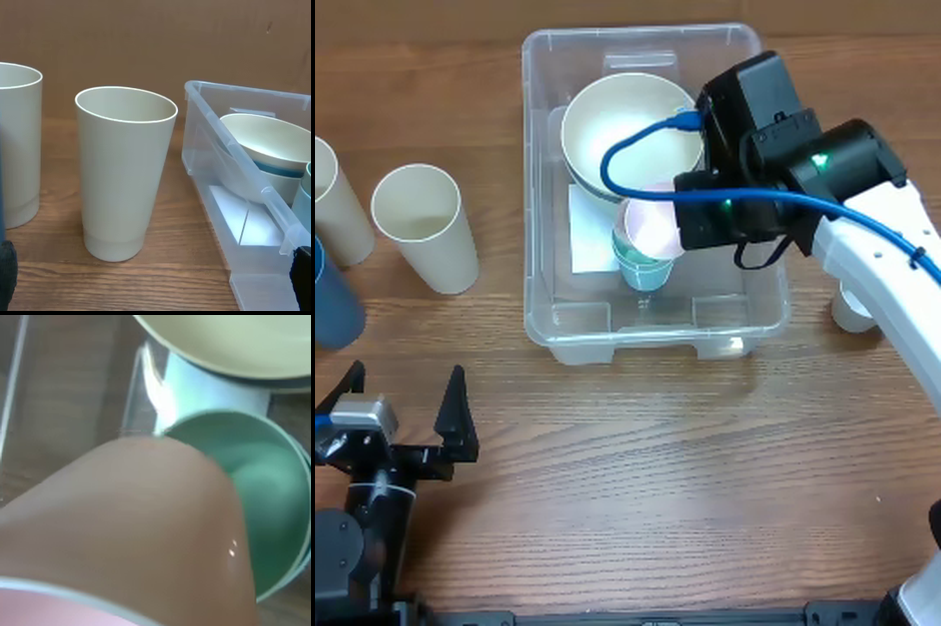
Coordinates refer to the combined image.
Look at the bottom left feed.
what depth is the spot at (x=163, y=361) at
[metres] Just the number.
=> 0.317
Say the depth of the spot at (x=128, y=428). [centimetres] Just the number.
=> 32.5
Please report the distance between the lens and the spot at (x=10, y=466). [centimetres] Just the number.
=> 37.2
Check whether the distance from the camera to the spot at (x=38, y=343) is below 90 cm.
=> Yes.
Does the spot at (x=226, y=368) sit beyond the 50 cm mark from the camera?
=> No.
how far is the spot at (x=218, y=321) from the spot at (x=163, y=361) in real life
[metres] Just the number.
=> 0.075
